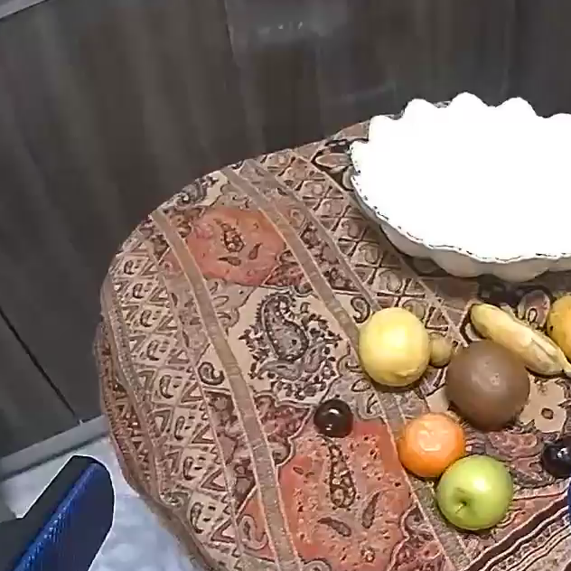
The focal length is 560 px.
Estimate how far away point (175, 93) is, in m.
0.609
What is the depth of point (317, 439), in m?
0.399
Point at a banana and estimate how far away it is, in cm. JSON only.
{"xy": [520, 339], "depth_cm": 42.2}
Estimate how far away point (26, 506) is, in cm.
85.1
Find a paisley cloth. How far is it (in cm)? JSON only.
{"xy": [257, 502], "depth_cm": 36.5}
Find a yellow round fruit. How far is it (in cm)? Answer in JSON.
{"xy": [392, 346], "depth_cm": 39.7}
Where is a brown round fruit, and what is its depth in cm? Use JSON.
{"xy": [487, 385], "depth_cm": 37.5}
